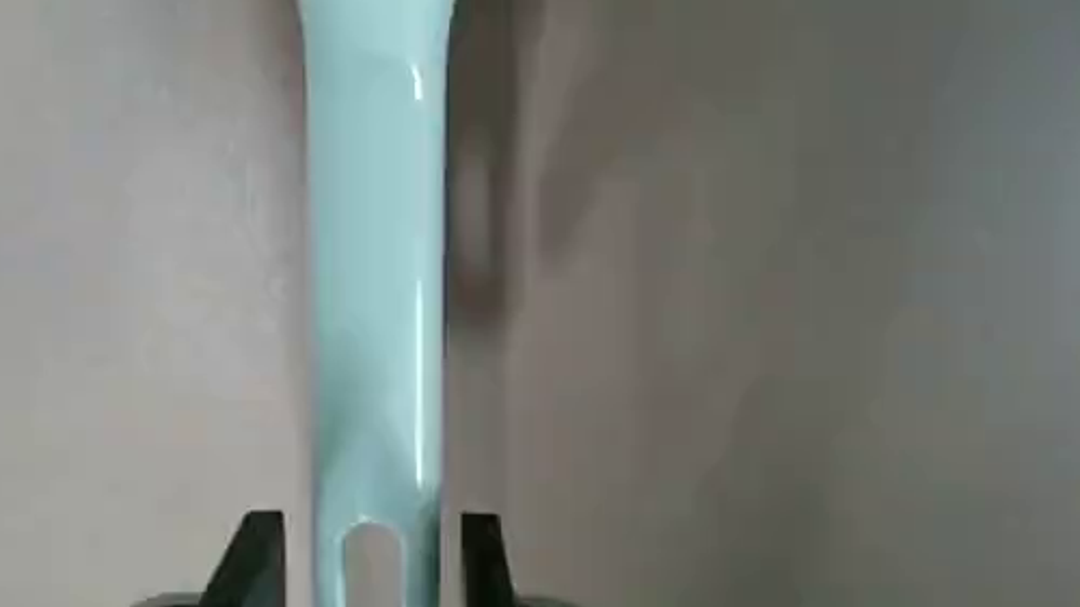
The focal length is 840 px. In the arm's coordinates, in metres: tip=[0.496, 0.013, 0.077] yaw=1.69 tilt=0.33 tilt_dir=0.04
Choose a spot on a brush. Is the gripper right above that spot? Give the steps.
Brush: pixel (372, 186)
Spot straight below the gripper: (374, 555)
Gap right in the image ≈ 0.001 m
Gap up in the image ≈ 0.068 m
Image right, in the arm's axes = (cos(yaw), sin(yaw)) = (cos(1.69), sin(1.69)) = (-0.119, 0.993)
Image up, in the arm's axes = (-sin(yaw), cos(yaw)) = (-0.993, -0.119)
Move = gap right * image right + gap up * image up = 0.001 * (-0.119, 0.993) + 0.068 * (-0.993, -0.119) = (-0.068, -0.007) m
Goal = tip + move = (0.496, 0.013) + (-0.068, -0.007) = (0.428, 0.006) m
Distance to move = sqrt((-0.068)^2 + (-0.007)^2) = 0.068 m
Lined up (within 0.02 m)? 0.068 >= 0.02, so no
